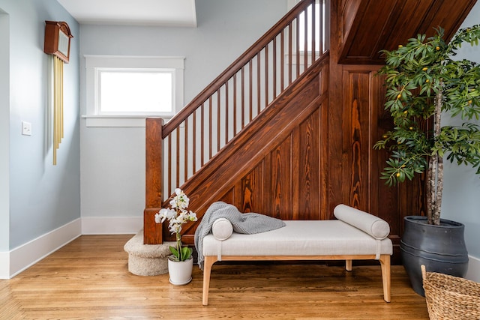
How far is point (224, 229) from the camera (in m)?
1.87
